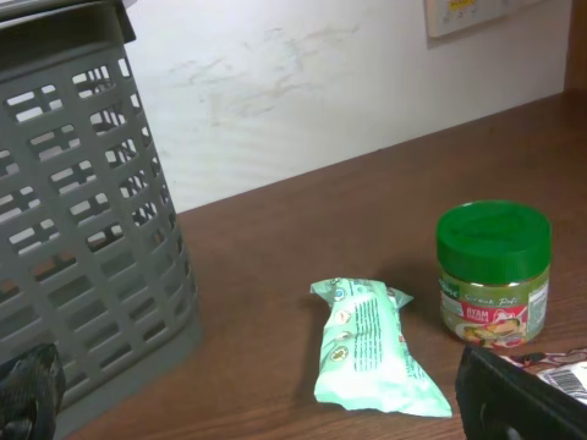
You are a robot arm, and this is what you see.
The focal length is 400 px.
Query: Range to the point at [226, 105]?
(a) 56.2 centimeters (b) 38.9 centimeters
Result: a
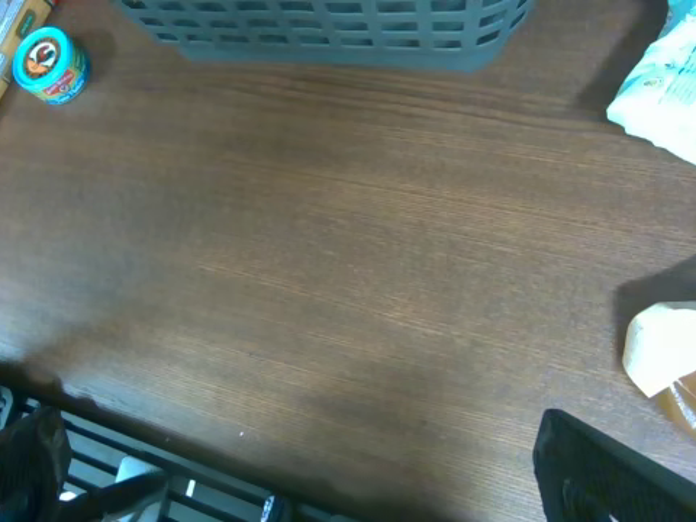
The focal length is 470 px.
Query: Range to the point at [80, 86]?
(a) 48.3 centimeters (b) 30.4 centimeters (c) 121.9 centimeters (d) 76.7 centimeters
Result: a
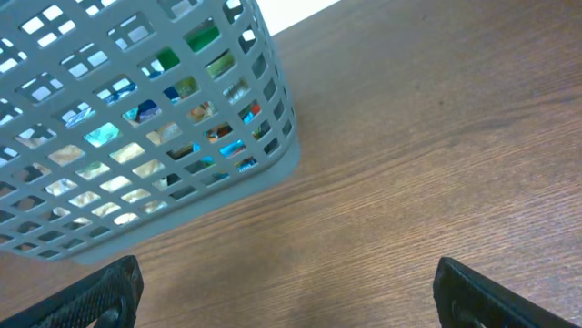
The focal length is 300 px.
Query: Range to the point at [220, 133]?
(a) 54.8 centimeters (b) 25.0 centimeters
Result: b
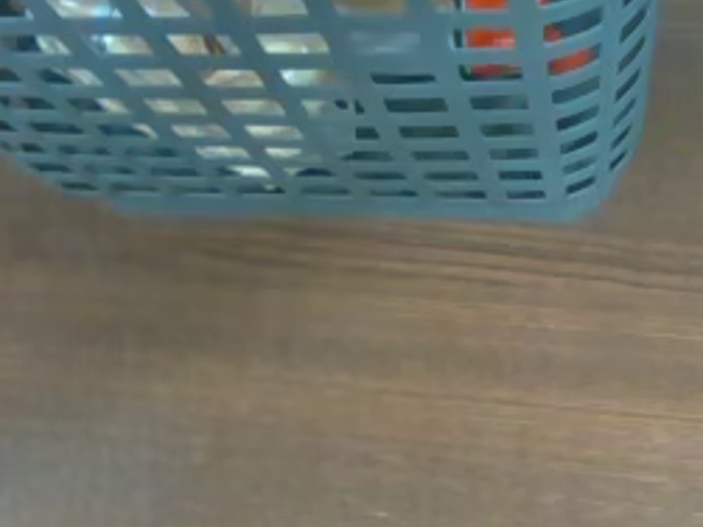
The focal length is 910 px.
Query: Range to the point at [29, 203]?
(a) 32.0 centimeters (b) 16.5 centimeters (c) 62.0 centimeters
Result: c
